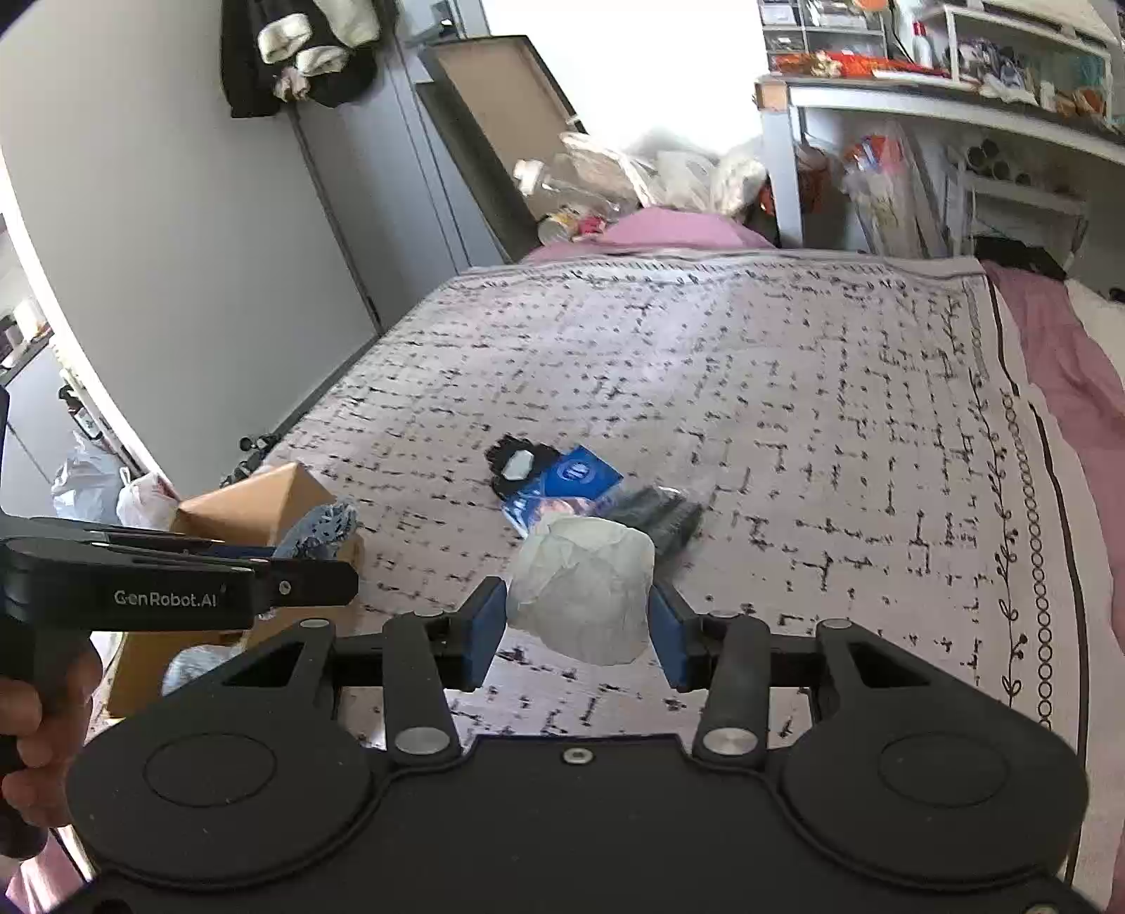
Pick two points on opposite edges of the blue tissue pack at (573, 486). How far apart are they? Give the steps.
True size ≈ 7.3 cm
Edges: (517, 530), (605, 463)
Size in pixels = sqrt((605 - 517)^2 + (530 - 463)^2) = 111 px
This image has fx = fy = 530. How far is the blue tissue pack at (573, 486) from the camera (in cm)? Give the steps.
Distance from the camera = focal length * true size / size in pixels = 530 * 7.3 / 111 = 34.9 cm
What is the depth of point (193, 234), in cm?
105.1
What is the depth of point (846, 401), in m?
0.369
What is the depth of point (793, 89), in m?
0.472
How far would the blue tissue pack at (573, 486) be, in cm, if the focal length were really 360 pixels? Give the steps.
Distance from the camera = focal length * true size / size in pixels = 360 * 7.3 / 111 = 23.7 cm
